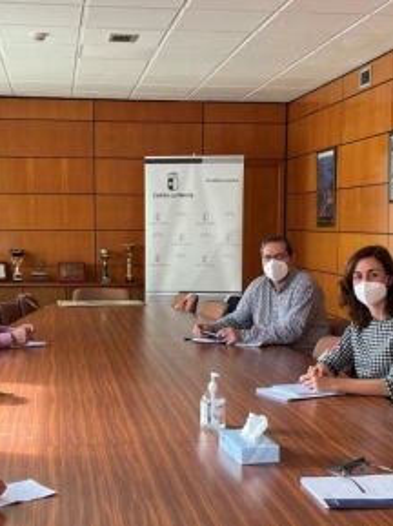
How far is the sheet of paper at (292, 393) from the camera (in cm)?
274.8
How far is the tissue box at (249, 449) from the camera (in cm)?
198.1
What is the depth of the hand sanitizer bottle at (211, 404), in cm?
229.3
